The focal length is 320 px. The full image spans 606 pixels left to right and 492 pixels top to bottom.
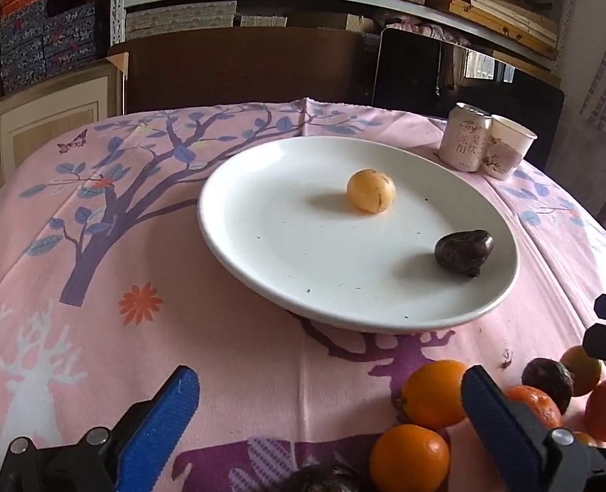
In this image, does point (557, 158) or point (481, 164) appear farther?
point (557, 158)

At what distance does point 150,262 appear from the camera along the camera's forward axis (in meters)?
0.218

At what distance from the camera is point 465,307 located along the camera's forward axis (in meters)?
0.182

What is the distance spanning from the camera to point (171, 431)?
8.0 centimetres

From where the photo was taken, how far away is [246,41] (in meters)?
0.911

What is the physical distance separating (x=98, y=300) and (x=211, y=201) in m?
0.109

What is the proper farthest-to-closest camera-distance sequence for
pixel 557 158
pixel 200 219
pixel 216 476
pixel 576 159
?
pixel 557 158, pixel 576 159, pixel 200 219, pixel 216 476

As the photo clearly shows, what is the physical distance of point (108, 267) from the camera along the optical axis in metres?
0.213

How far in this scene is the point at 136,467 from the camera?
59 mm

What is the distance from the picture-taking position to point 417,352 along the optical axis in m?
0.177

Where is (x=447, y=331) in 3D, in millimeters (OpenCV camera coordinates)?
(95, 55, 191)

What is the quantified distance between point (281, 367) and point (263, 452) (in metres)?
0.049

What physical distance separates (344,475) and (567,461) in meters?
0.093

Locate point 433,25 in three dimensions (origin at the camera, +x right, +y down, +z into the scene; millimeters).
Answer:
(495, -918, 999)

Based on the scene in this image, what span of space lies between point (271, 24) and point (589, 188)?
4.949 feet

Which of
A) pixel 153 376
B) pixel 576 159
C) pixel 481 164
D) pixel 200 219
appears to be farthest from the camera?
pixel 576 159

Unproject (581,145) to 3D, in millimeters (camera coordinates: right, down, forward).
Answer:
(1266, -523, 1017)

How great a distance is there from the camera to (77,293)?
7.50 inches

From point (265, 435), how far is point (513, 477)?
0.115 metres

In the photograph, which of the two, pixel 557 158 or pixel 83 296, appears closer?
pixel 83 296

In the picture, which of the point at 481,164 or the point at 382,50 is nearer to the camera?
the point at 481,164

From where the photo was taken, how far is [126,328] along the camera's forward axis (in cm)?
17.5

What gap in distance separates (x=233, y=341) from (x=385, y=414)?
0.307ft
